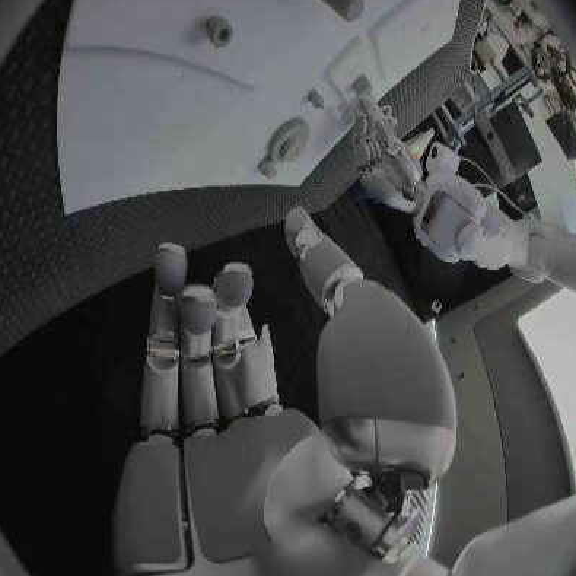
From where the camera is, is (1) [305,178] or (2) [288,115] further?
(1) [305,178]

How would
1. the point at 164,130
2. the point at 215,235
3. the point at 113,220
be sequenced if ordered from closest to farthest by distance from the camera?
the point at 164,130
the point at 113,220
the point at 215,235

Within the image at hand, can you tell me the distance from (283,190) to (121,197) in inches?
11.77

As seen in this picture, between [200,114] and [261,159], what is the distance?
0.393 ft

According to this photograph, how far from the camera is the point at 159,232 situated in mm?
216

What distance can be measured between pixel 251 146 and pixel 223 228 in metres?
0.16

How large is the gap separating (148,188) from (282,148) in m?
0.16

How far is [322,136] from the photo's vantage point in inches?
11.00

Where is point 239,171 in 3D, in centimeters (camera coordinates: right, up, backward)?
(-6.1, 12.0, -23.0)

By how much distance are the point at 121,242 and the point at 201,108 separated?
152 mm

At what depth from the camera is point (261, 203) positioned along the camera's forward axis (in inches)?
14.32

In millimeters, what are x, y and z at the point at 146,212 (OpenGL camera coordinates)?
(-152, 67, -173)

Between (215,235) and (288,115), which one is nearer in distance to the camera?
(288,115)

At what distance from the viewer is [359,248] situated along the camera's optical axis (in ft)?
6.23

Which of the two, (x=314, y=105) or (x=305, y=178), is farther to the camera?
(x=305, y=178)

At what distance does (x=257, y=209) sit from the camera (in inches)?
14.60

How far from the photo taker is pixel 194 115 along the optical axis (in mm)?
124

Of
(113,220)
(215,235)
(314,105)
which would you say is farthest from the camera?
(215,235)

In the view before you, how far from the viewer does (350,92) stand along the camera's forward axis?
20.7 centimetres

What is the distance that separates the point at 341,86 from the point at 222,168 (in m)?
0.17

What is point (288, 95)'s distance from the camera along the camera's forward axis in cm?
16.6

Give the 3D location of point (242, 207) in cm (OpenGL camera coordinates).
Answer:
(-7.8, 11.3, -32.5)

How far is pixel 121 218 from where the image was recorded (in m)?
0.15
